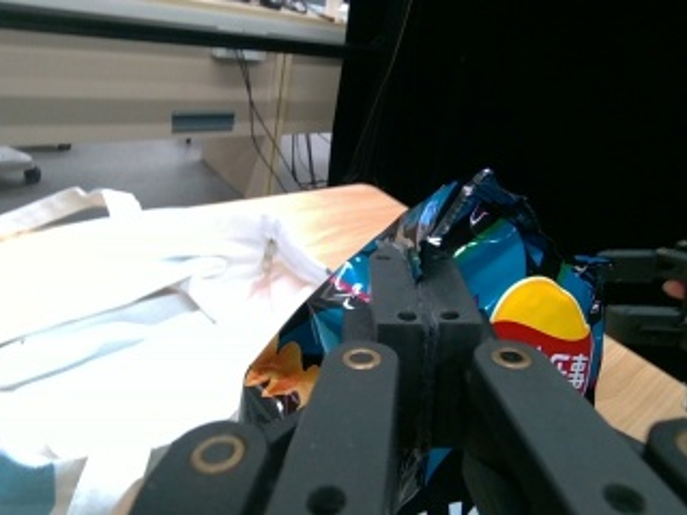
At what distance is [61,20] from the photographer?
926 millimetres

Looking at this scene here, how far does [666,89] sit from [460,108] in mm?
604

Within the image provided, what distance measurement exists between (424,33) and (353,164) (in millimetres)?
475

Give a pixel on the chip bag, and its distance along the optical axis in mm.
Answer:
[505,267], 137 mm

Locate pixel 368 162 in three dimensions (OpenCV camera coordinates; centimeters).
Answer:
(8.7, -33.2, 161.9)

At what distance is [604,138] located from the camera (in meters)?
1.184

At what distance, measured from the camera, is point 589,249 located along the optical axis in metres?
1.279

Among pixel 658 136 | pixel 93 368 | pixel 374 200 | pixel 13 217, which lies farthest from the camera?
pixel 658 136

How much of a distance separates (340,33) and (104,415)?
158.8 centimetres

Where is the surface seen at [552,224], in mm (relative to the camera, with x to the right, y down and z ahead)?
(618, -99, 1352)

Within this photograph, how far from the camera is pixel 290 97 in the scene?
1.721 metres

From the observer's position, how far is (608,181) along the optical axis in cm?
119.7

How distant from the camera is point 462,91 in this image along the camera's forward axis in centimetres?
149.5

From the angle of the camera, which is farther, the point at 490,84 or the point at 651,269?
the point at 490,84

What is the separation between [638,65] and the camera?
1082 millimetres

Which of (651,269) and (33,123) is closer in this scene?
(651,269)

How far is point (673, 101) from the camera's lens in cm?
104.3

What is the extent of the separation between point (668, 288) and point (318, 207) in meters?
0.442
